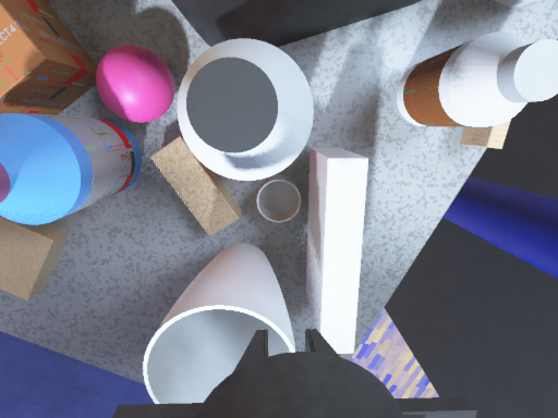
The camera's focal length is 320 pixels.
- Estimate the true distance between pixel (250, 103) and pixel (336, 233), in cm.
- Approximately 13 centimeters.
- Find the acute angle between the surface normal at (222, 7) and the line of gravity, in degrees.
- Approximately 90°.
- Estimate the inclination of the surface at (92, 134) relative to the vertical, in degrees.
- Approximately 0°.
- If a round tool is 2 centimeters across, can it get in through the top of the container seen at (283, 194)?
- Yes.
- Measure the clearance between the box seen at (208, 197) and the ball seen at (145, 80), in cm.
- Approximately 2 centimeters.
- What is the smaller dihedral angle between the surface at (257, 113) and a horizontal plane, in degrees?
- Approximately 0°.
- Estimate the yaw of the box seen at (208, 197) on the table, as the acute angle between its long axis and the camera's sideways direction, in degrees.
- Approximately 57°.
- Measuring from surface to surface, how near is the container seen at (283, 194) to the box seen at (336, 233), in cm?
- Approximately 1 centimeter.
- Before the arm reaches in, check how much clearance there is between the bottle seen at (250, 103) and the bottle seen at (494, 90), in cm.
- Approximately 9 centimeters.
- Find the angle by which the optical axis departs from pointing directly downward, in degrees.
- Approximately 15°.
